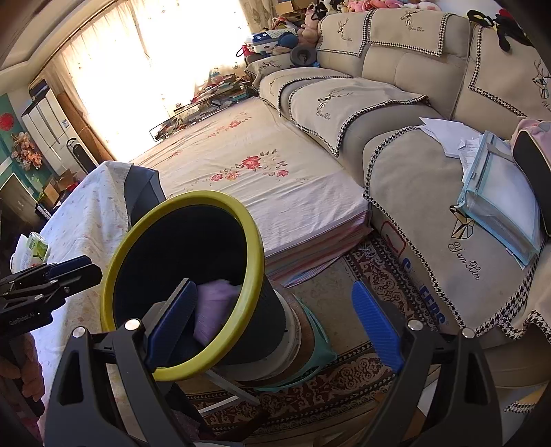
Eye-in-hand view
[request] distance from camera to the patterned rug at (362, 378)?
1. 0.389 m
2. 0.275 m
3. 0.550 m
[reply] 3
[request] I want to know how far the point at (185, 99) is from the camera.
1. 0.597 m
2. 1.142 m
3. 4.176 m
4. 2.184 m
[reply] 4
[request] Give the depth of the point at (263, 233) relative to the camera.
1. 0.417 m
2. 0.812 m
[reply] 2
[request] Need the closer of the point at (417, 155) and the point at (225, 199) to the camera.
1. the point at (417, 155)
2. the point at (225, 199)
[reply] 2
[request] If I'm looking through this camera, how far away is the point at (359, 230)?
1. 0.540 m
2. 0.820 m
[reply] 2
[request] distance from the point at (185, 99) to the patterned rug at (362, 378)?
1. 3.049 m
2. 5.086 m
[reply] 1
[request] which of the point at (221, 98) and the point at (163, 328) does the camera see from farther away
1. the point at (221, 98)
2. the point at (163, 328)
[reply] 1
